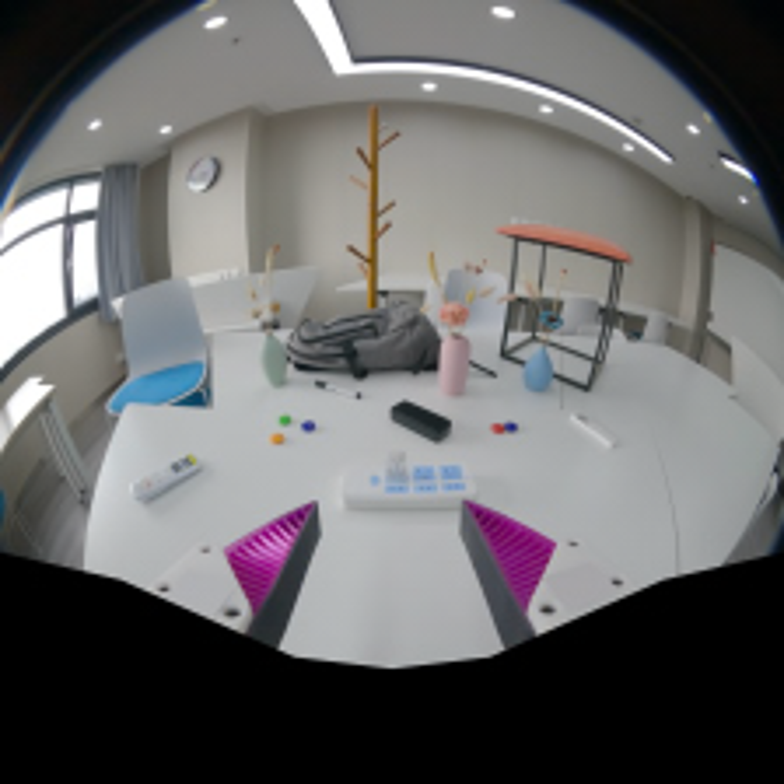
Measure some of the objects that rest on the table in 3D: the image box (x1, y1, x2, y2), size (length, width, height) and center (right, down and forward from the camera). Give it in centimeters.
1. white remote control: [343, 452, 476, 508], [20.5, 7.4, 5.1], [2.7, 15.0, 47.5] cm

